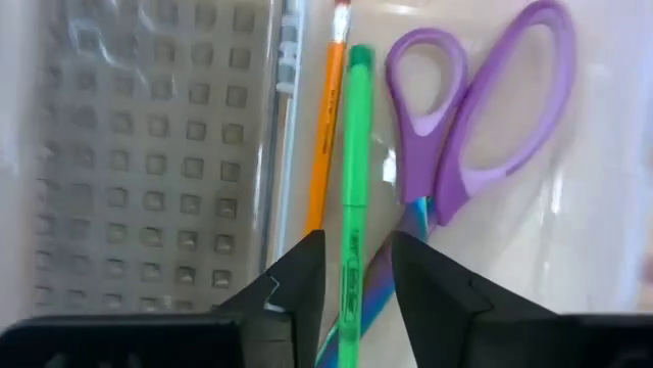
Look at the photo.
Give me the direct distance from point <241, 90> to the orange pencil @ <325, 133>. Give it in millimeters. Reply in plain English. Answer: distance from point <241, 90> to the orange pencil @ <325, 133> is roughly 43 mm
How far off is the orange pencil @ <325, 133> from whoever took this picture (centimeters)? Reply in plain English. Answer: Looking through the camera, the orange pencil @ <325, 133> is about 14.4 cm away.
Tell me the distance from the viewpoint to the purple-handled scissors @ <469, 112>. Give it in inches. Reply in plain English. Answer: The purple-handled scissors @ <469, 112> lies at roughly 5.8 in from the camera.
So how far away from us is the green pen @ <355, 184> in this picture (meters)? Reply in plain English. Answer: Seen from the camera, the green pen @ <355, 184> lies at a depth of 0.136 m.
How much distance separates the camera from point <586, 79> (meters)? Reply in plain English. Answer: Looking through the camera, point <586, 79> is about 0.154 m away.
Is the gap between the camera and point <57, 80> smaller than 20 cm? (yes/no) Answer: yes
